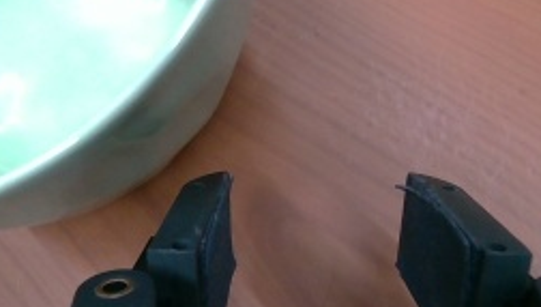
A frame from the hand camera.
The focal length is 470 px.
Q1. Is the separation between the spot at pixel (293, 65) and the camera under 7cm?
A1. no

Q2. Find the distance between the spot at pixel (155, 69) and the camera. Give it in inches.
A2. About 2.7in.

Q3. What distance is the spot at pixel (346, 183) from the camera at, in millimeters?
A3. Its depth is about 125mm.

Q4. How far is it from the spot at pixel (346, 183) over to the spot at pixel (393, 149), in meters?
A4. Estimated: 0.016m.

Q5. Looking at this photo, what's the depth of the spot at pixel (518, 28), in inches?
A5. It's about 5.3in away.

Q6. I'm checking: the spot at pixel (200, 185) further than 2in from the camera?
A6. yes

